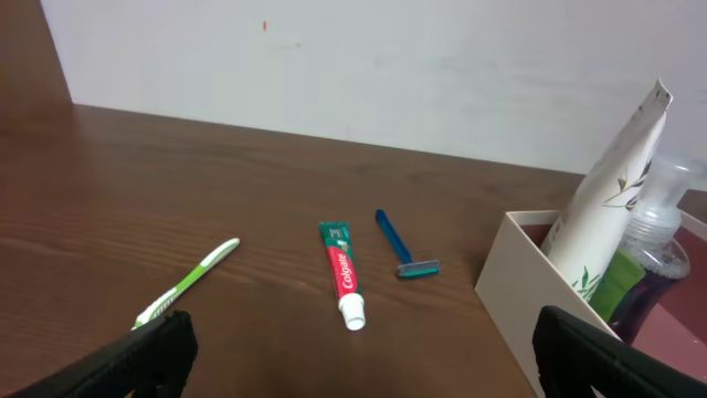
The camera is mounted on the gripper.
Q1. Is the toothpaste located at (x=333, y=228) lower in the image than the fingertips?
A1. No

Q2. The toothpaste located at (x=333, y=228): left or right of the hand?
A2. Left

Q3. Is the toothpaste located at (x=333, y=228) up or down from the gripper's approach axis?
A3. Down

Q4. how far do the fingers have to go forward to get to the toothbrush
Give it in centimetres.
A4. 15.7 centimeters

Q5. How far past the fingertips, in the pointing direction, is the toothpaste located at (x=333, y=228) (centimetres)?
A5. 26.7 centimeters

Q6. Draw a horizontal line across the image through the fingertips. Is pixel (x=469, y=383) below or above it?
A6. Below

